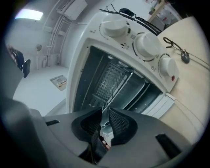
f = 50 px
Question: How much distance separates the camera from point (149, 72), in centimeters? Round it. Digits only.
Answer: 7

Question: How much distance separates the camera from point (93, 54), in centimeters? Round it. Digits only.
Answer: 11

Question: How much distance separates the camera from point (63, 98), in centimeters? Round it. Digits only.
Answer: 78

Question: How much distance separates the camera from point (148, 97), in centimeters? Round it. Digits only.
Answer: 13

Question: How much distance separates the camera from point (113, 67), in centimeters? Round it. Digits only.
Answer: 32

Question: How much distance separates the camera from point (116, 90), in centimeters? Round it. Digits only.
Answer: 36

